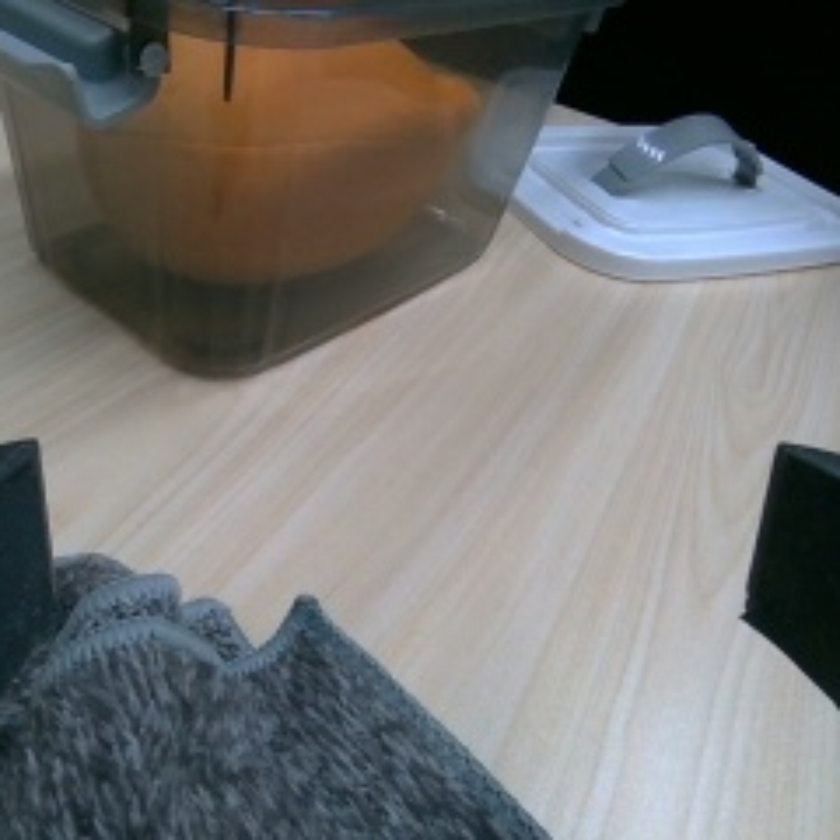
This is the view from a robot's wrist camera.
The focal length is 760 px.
Which has more distance from the camera: the orange plush or the grey knit cloth?
A) the grey knit cloth
B) the orange plush

B

What would the orange plush measure tip to tip?
A) 51.5 centimetres
B) 26.4 centimetres
C) 13.5 centimetres
D) 100.6 centimetres

C

